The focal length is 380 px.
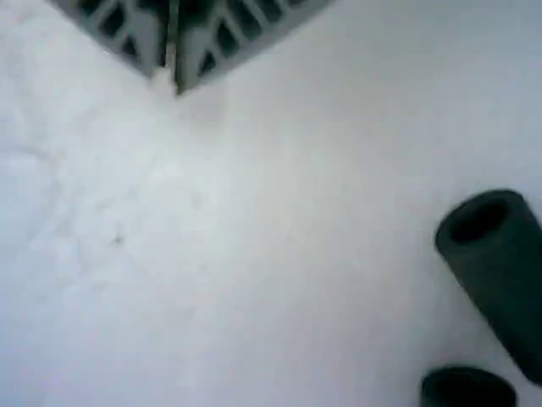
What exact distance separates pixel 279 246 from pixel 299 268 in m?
0.013

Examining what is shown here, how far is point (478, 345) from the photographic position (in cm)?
15.6

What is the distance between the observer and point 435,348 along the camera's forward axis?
156 millimetres

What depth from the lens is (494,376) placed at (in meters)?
0.150

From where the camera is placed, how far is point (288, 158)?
7.42 inches

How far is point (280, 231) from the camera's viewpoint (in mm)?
176

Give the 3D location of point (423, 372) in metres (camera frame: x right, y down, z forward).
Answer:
(0.062, 0.069, 0.153)

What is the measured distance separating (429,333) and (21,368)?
0.167 meters

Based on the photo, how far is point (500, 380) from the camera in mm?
149

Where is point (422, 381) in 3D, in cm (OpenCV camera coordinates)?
(6.1, 7.2, 15.2)

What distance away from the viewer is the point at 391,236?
17.4cm

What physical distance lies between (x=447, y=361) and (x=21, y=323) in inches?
6.95

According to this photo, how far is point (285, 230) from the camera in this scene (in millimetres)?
176

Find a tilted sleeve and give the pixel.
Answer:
(495, 263)

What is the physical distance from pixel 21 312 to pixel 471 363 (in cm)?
18.7
